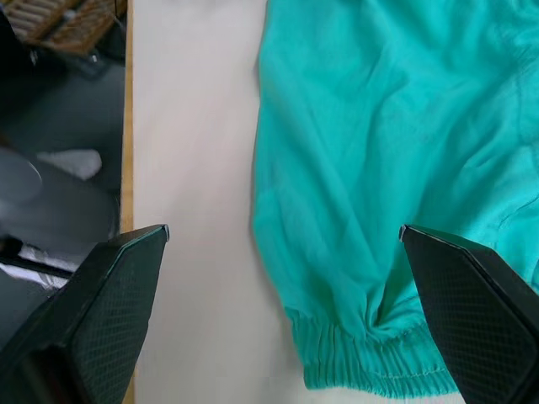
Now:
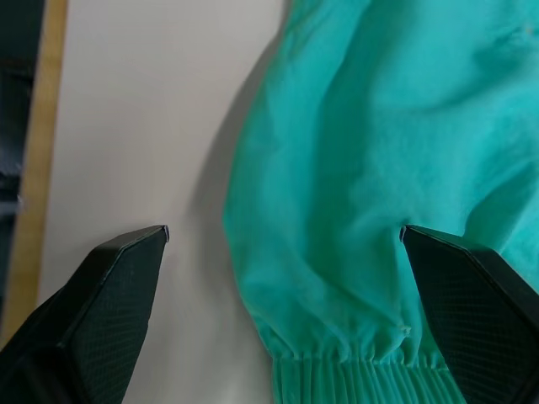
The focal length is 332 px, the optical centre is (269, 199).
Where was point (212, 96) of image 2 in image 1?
[228, 181]
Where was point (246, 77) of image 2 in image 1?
[250, 160]
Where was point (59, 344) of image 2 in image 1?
on the gripper
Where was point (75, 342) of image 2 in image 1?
on the gripper
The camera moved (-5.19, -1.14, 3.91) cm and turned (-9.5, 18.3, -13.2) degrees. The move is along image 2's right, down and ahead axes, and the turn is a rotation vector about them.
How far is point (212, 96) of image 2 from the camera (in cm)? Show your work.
In image 1: (228, 181)
Lens distortion: small
Corrected for the turn = (228, 181) rotated by (9.5, -18.3, 13.2) degrees = (123, 97)
Disparity in x = 123 − 212 = -89 px
Pixels from centre = 123 − 269 = -146 px
Depth = (focal length × move right − pixels from centre × move ahead) / disparity = (332 × (-5.19) − (-146) × 3.91) / (-89) = (-1723.08 − (-570.86)) / (-89) = -1152.22 / (-89) = 12.9 cm
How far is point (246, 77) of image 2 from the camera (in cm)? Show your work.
In image 1: (250, 160)
Lens distortion: small
Corrected for the turn = (250, 160) rotated by (9.5, -18.3, 13.2) degrees = (153, 81)
Disparity in x = 153 − 246 = -93 px
Pixels from centre = 153 − 269 = -116 px
Depth = (focal length × move right − pixels from centre × move ahead) / disparity = (332 × (-5.19) − (-116) × 3.91) / (-93) = (-1723.08 − (-453.56)) / (-93) = -1269.52 / (-93) = 13.7 cm
